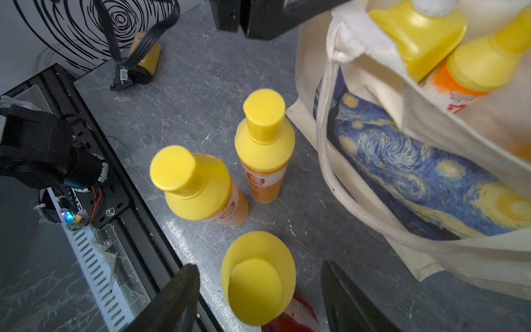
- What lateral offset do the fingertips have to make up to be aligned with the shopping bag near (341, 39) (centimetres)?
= right by 5.5
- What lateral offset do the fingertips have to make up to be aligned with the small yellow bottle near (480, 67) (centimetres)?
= right by 20.4
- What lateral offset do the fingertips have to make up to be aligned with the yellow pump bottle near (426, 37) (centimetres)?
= right by 15.0
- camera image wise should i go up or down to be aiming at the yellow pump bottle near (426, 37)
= up
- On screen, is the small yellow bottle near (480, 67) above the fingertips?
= yes
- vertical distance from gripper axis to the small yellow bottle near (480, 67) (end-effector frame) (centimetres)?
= up by 8.7
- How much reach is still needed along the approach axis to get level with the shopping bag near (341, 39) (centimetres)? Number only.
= 8.7
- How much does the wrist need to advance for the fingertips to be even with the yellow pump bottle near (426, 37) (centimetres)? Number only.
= 13.7
